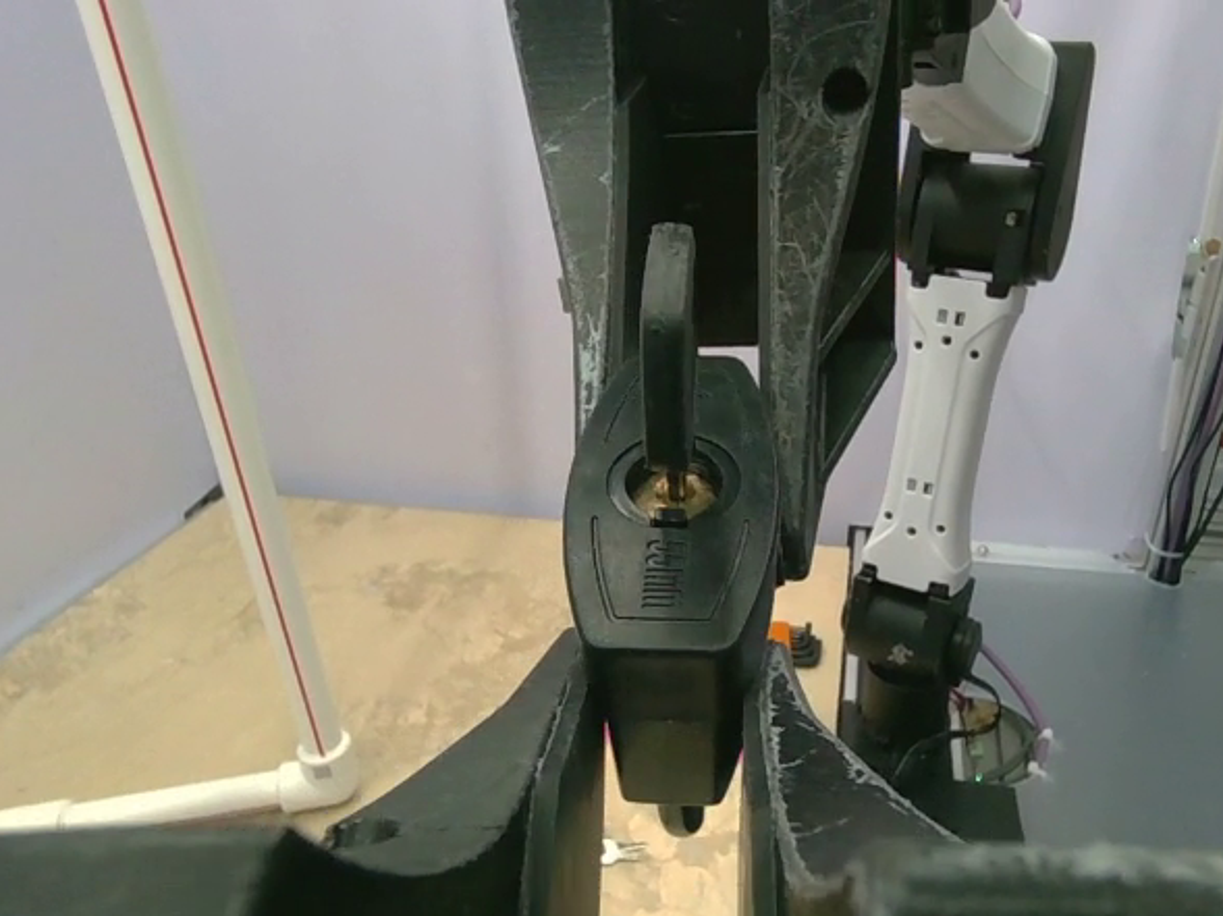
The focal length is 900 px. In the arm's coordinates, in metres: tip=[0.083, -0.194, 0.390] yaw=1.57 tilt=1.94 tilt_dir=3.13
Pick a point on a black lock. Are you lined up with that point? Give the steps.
Black lock: at (669, 524)
Spot straight below the gripper: (675, 652)
Offset right in the image ≈ 0.002 m
Offset up in the image ≈ -0.020 m, ignoring height (the point only appears above the landing spot because of the viewpoint)
Image right, in the arm's axes = (cos(yaw), sin(yaw)) = (cos(1.57), sin(1.57)) = (0.001, 1.000)
Image up, in the arm's axes = (-sin(yaw), cos(yaw)) = (-1.000, 0.001)
Move = offset right · image right + offset up · image up = 0.002 · (0.001, 1.000) + (-0.020) · (-1.000, 0.001) = (0.020, 0.002) m
New position = tip + move = (0.083, -0.194) + (0.020, 0.002) = (0.103, -0.192) m
Length of the move = √(0.020² + 0.002²) = 0.02010 m
Lined up (within 0.02 m)? 0.02010 ≥ 0.02, so no
